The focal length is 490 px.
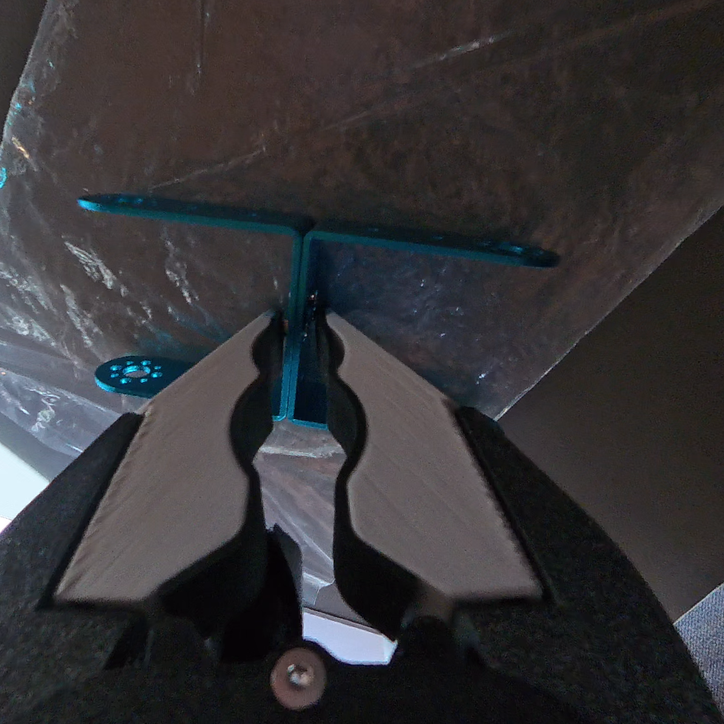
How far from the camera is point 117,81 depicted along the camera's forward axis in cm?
12.9

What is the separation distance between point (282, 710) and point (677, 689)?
0.144 ft

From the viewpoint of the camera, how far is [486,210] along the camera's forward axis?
14.0 cm

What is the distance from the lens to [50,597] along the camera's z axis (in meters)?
0.06

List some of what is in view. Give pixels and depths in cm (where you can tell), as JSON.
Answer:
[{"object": "blue metal bracket", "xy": [294, 284], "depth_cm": 14.0}, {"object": "clear plastic sheet", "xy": [418, 32]}]

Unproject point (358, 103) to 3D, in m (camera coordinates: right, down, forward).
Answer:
(-0.003, -0.069, 0.130)

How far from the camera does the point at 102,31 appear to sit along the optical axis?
12.4cm

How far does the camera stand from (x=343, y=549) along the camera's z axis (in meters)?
0.07

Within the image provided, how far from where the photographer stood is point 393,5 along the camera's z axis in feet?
0.40

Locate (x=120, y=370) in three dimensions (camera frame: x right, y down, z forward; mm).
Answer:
(-81, 3, 152)

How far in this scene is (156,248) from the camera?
0.484ft

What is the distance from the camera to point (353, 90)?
0.13m
